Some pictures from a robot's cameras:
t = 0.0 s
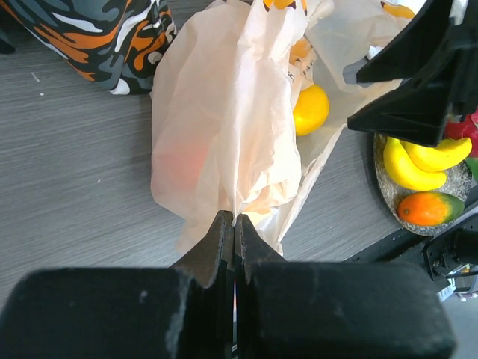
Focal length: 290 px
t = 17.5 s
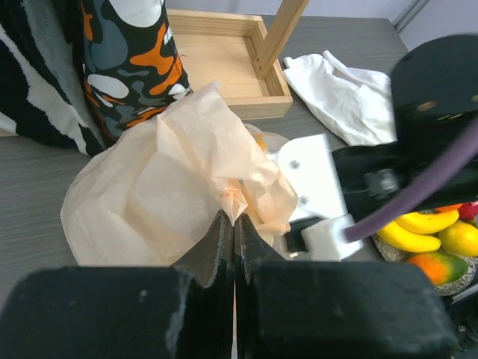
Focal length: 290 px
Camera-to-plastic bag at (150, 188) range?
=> roughly 6.9 in
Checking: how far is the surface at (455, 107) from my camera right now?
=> roughly 5.3 in
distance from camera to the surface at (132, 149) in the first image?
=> roughly 12.8 in
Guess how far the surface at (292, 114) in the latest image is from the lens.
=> roughly 24.7 in
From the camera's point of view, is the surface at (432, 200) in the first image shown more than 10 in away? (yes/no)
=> yes
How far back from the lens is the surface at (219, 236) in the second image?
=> roughly 4.3 in
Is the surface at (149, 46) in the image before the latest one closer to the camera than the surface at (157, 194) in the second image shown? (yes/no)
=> no
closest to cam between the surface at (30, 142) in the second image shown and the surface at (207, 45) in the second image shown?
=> the surface at (30, 142) in the second image shown
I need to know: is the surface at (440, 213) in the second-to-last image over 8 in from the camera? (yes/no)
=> yes
